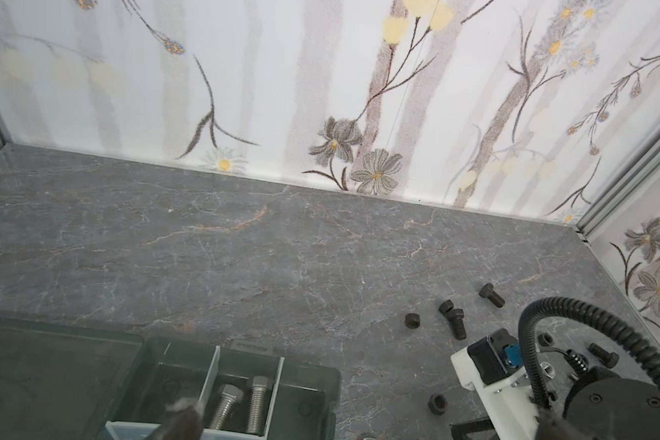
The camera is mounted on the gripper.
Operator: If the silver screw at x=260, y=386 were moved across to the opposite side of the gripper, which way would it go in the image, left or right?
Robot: Right
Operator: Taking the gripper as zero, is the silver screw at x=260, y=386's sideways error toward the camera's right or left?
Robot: Left
